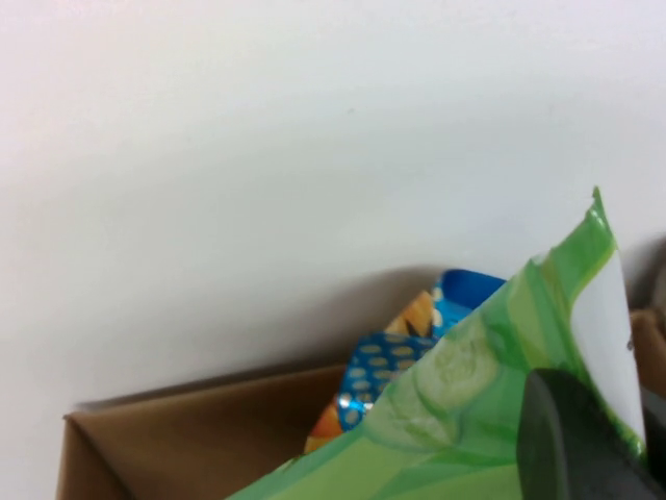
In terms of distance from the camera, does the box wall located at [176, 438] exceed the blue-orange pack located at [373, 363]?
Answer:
yes
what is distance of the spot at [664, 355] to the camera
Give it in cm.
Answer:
32.7 centimetres
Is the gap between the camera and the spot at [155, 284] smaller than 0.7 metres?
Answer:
yes
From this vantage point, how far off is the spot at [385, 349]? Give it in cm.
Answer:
27.4 centimetres
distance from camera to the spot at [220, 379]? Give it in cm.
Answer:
35.7 centimetres
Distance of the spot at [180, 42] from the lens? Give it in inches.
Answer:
8.5 inches
